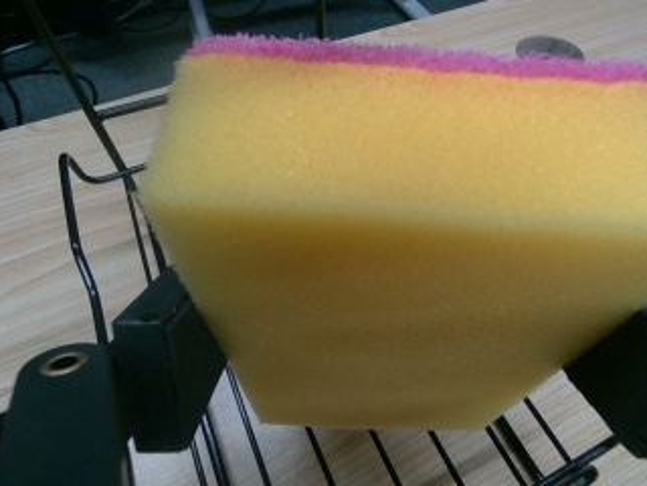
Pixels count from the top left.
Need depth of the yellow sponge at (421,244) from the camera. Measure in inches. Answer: ~1.8 in
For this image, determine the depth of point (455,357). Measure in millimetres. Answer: ~73 mm
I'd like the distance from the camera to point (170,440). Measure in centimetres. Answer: ~7.3 cm
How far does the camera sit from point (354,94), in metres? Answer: ~0.048 m
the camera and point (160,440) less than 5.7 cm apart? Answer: no
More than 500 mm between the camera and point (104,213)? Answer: no
